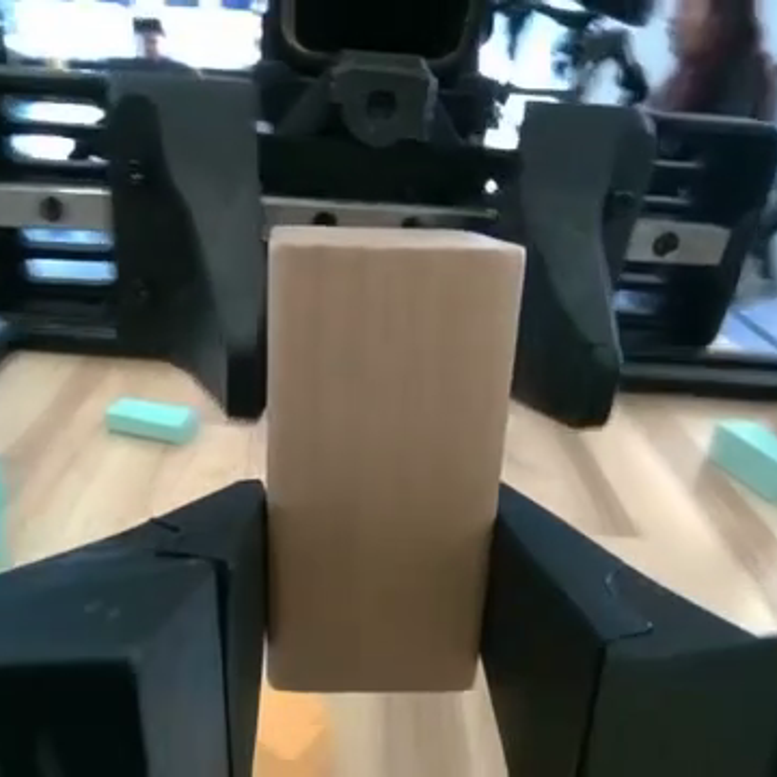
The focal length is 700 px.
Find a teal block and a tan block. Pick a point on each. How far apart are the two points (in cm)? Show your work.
Teal block: at (769, 465), depth ≈ 47.9 cm
Tan block: at (393, 301), depth ≈ 8.4 cm
Difference in the image plane ≈ 31.9 cm
Depth difference = 47.9 - 8.4 = 39.5 cm
Distance = sqrt(difference in the image plane^2 + depth difference^2) = sqrt(31.9^2 + 39.5^2) = 50.8 cm
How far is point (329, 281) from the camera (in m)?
0.084
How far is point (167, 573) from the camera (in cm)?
6.5
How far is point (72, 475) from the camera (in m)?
0.465
